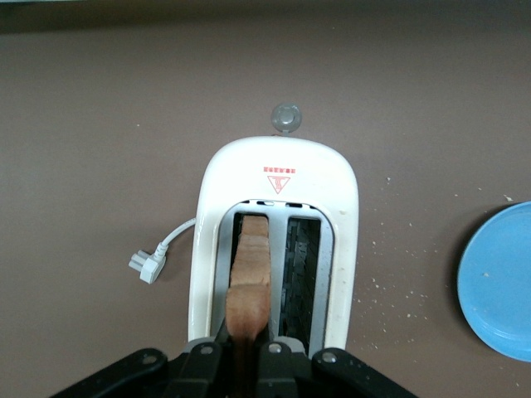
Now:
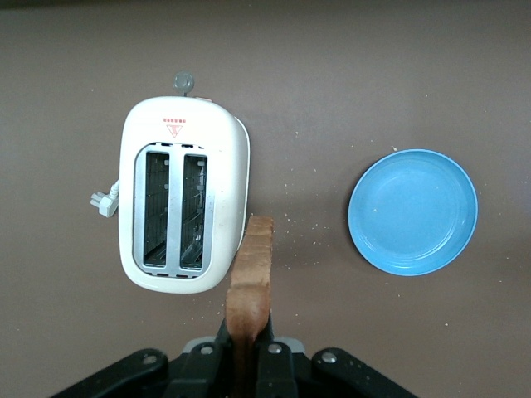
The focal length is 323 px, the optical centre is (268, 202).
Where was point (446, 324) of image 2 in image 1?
out of view
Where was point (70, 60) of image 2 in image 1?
[115, 91]
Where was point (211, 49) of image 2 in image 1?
[286, 78]
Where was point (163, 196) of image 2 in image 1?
hidden
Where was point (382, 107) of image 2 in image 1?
[493, 148]
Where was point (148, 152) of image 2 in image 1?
[236, 213]
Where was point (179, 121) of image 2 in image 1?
[286, 171]
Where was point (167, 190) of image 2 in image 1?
hidden
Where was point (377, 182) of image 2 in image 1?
[490, 240]
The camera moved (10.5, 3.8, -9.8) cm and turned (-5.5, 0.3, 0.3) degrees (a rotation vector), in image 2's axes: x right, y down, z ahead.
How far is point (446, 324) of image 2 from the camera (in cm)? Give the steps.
In image 1: out of view, so can't triangulate
Depth by eye ≈ 54.3 cm
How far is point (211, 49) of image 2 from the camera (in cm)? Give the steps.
In image 1: (286, 78)
Lens distortion: small
With the camera's turn undone = (286, 78) rotated by (5.5, -0.3, -0.3) degrees = (284, 41)
Disparity in x = 284 − 211 = 73 px
Pixels from centre = 284 − 268 = 16 px
Depth = (focal length × move right − pixels from centre × move ahead) / disparity = (323 × 10.5 − 16 × (-9.8)) / 73 = (3391.5 − (-156.8)) / 73 = 3548.3 / 73 = 48.6 cm
